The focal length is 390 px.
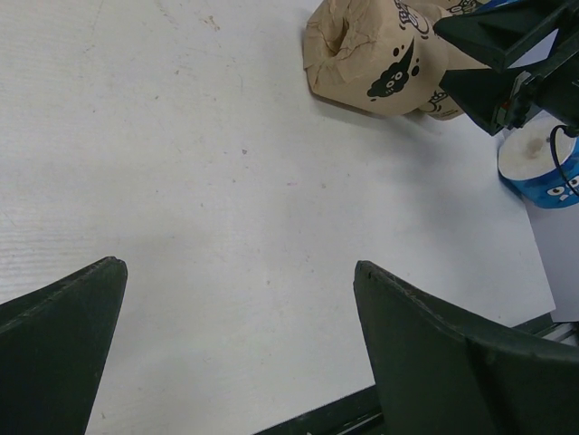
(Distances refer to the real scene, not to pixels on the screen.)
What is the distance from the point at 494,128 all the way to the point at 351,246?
181 mm

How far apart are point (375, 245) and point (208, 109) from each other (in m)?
0.221

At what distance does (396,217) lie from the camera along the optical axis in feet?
1.510

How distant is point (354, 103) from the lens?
421 millimetres

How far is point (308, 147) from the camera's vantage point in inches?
15.60

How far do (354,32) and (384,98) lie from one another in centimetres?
7.4

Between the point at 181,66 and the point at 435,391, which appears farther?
the point at 181,66

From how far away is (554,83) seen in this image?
1.118ft

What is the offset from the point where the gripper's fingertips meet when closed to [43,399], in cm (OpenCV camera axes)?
(-3.8, 2.4, -6.1)

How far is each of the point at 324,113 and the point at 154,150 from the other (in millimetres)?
205

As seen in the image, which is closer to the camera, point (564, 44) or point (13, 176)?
point (13, 176)

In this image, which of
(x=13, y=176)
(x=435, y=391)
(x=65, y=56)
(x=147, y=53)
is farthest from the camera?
(x=147, y=53)

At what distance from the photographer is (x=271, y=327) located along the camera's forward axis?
314 mm

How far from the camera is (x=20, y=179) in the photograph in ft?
0.735

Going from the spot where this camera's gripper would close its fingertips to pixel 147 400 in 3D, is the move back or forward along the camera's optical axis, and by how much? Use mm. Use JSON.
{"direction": "forward", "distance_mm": 92}

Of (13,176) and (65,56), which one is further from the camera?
(65,56)

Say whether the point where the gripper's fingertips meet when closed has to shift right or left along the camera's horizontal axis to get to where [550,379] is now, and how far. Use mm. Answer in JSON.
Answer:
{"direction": "right", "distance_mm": 54}

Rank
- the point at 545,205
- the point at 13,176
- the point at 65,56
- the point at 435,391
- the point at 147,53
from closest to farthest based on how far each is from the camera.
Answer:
the point at 435,391
the point at 13,176
the point at 65,56
the point at 147,53
the point at 545,205

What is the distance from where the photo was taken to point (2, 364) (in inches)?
2.81

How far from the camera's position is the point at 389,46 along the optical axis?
14.36 inches

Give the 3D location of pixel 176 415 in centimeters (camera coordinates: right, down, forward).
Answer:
(-7.4, 13.0, 24.9)

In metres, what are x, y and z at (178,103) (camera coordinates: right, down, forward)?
(-0.090, -0.092, 0.312)

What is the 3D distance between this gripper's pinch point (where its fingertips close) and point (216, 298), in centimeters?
15.2

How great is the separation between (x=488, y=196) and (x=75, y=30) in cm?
59.0

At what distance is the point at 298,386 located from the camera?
1.038 feet

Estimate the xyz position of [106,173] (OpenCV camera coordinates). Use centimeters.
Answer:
(-12.7, -3.0, 25.9)

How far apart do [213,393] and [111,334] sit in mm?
161
